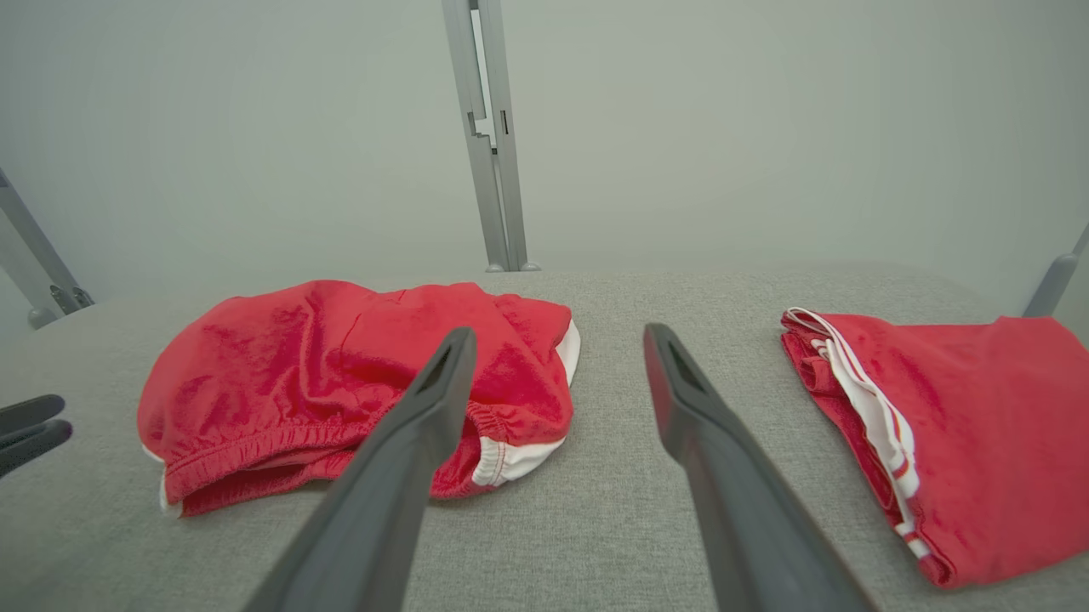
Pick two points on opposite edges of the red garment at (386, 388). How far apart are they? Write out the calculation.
Physical size ≈ 24.8 cm
Edge pixels: (139, 406), (569, 376)
Size in the image = √((569 - 139)² + (406 - 376)²) = 431 px
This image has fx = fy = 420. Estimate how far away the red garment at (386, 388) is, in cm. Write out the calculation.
Distance from the camera = focal length × physical size / size in the image = 420 × 24.8 / 431 = 24.2 cm
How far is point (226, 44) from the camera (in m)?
0.64
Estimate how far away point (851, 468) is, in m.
0.22
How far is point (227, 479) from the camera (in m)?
0.23
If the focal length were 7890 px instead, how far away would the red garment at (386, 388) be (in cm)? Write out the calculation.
Distance from the camera = focal length × physical size / size in the image = 7890 × 24.8 / 431 = 454.0 cm
